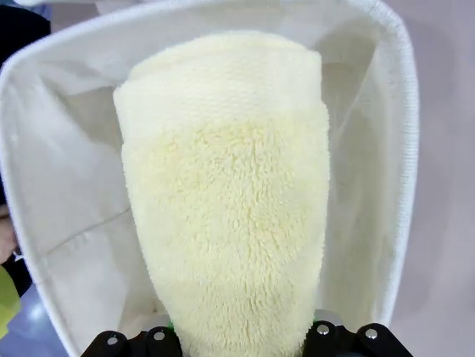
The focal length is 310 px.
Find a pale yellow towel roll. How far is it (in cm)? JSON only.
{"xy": [223, 115], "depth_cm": 7.7}
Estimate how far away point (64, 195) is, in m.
0.195
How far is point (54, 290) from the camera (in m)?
0.188
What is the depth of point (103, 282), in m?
0.233
